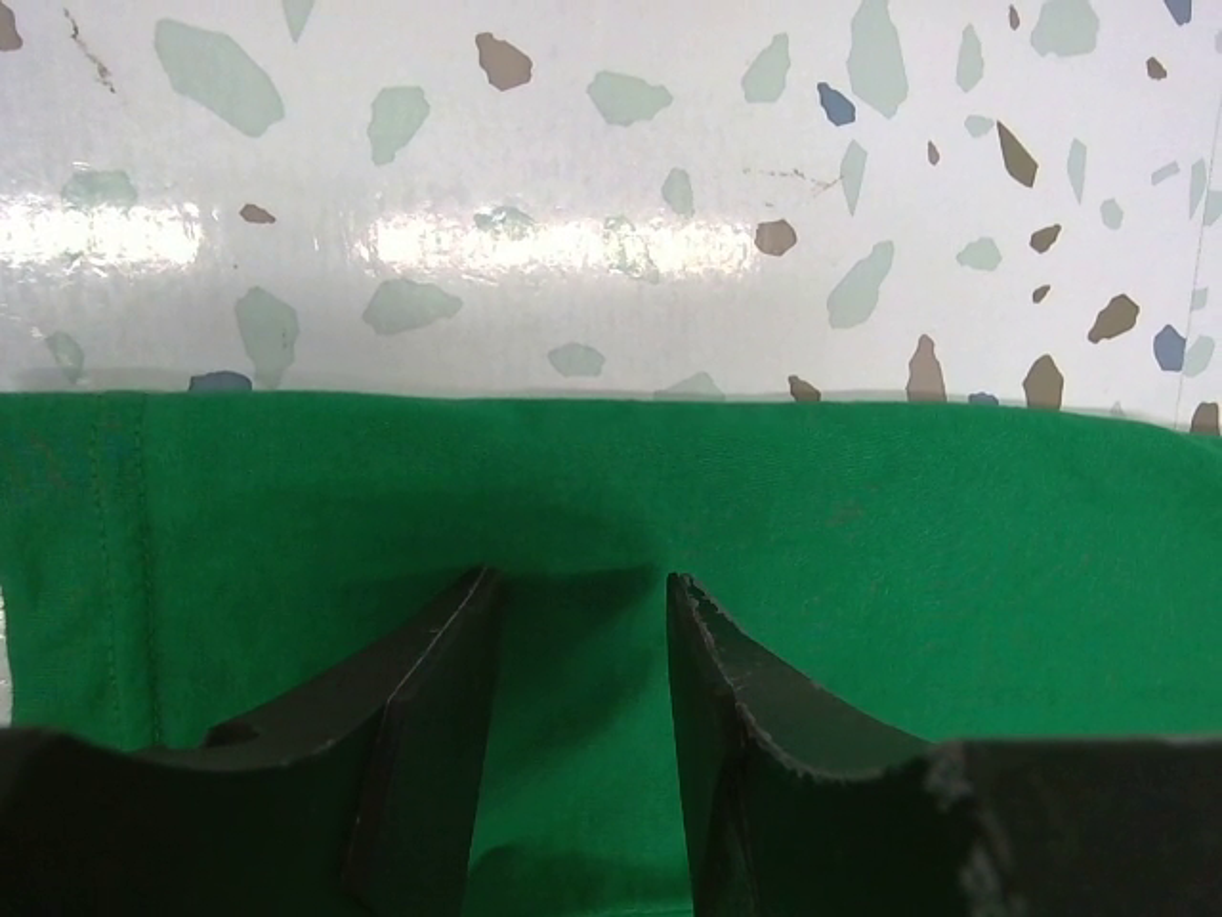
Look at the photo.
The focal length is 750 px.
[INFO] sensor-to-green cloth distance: 5 inches
